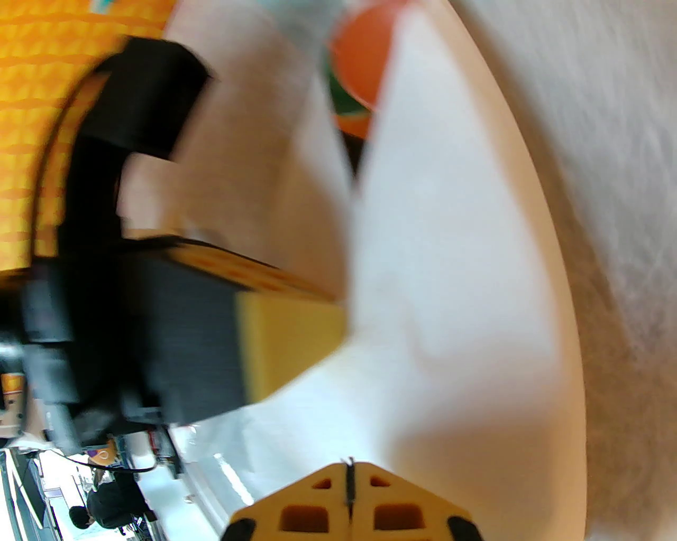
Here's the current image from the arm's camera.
Query: Find the distance between the spot at pixel column 344, row 336 and the napkin near column 449, row 264. I need it in cm. Format: JSON
Result: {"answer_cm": 4.6}
Query: Is the camera closer to the spot at pixel column 217, row 495 than to the napkin near column 449, row 264? Format: JSON
Result: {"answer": false}
Query: What's the straight distance from the spoon bowl near column 365, row 58 over to the spot at pixel column 560, row 309 (cm)? Format: JSON
Result: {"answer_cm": 10.7}
Query: Camera-to-spoon bowl near column 365, row 58 range (cm)? Format: JSON
Result: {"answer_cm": 11.0}
Query: Compute the norm of the vector from the spot at pixel column 200, row 55 to the spot at pixel column 372, row 443. I need it in cm. Format: JSON
Result: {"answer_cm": 30.9}
Query: Guess how far the spot at pixel column 162, row 286 is from the lens. I need it in cm. Format: JSON
Result: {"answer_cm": 9.2}
Query: The spot at pixel column 247, row 440 to the spot at pixel column 162, row 286, how far (cm)? Format: JSON
Result: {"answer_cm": 13.4}
